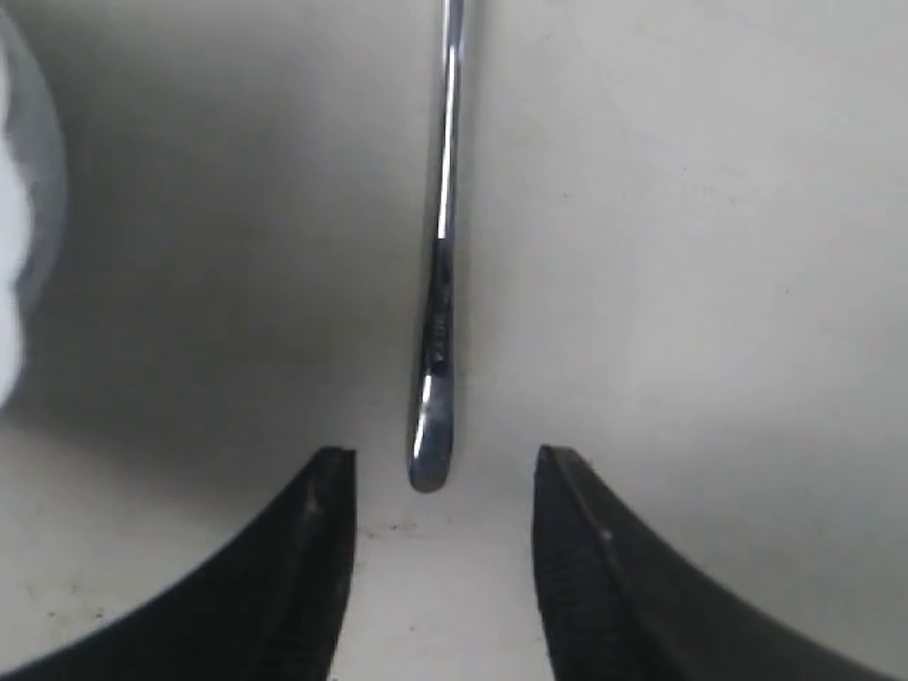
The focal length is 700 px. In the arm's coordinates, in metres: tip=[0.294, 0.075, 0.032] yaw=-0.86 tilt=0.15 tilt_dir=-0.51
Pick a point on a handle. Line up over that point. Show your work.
Handle: at (439, 285)
Where the gripper would land: (419, 388)
Gap right in the image ~ 0.004 m
Gap up in the image ~ 0.024 m
Image right, in the arm's axes = (cos(yaw), sin(yaw)) = (cos(-0.86), sin(-0.86)) = (0.652, -0.758)
Image up, in the arm's axes = (-sin(yaw), cos(yaw)) = (0.758, 0.652)
Move = gap right * image right + gap up * image up = 0.004 * (0.652, -0.758) + 0.024 * (0.758, 0.652) = (0.021, 0.013) m
Goal = tip + move = (0.294, 0.075) + (0.021, 0.013) = (0.315, 0.088) m
Length of the move = sqrt(0.021**2 + 0.013**2) = 0.025 m
Lined up before moving (within 0.02 m)? 0.025 >= 0.02, so no
